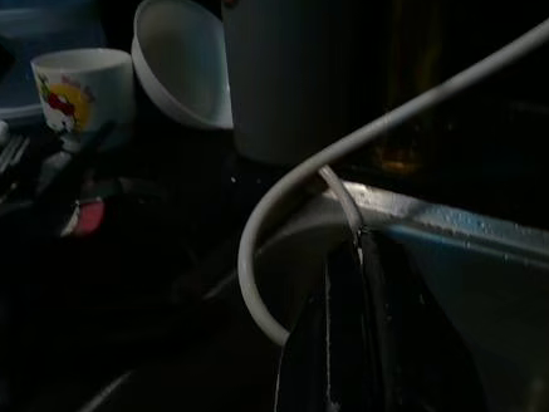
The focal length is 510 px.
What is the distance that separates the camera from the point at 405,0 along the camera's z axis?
36.0 cm

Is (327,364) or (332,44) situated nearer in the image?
(327,364)

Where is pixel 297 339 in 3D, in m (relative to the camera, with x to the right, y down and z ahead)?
(0.003, 0.019, 0.075)

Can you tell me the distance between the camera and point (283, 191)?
352 mm

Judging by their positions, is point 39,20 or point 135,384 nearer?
point 135,384

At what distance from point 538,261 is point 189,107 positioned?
35.2 centimetres

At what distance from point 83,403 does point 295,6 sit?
0.292 meters

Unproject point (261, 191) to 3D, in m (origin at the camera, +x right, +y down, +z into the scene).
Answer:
(-0.010, -0.013, 0.414)

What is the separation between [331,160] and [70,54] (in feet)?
0.938

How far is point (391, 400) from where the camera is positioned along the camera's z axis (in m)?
0.065

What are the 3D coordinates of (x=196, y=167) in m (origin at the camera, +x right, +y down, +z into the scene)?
(-0.067, -0.034, 0.445)

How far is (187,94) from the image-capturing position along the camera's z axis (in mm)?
521

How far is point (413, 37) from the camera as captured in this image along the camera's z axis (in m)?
0.372

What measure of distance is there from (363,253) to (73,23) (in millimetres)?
536

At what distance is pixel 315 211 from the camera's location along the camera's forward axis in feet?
1.419

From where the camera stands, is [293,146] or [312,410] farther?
[293,146]

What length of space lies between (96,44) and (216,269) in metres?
0.349

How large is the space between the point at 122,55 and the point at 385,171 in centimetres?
26.9

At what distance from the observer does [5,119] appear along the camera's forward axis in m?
0.527

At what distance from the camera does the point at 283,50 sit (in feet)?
1.279

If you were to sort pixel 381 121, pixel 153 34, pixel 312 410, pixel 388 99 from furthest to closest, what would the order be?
pixel 153 34, pixel 388 99, pixel 381 121, pixel 312 410

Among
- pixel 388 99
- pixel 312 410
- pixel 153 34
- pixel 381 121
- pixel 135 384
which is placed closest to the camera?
pixel 312 410

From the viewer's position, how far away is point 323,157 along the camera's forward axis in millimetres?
356
